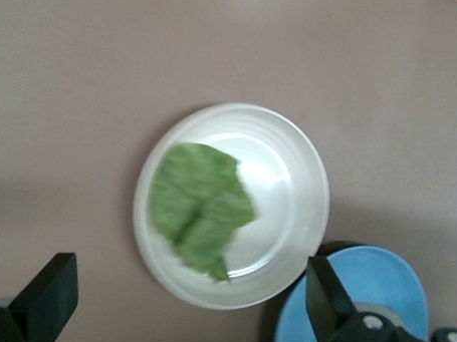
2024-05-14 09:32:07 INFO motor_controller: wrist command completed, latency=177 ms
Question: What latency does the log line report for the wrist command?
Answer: The log line reports a latency of 177 ms.

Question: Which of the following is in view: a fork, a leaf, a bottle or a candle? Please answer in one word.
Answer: Leaf

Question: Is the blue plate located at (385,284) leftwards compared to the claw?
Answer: Nope.

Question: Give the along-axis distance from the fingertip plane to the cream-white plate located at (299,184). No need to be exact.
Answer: 24 cm.

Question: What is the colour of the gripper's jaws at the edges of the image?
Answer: The gripper's jaws are black.

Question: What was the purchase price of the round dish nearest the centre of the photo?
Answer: The purchase price of the dish cannot be determined from the photo.

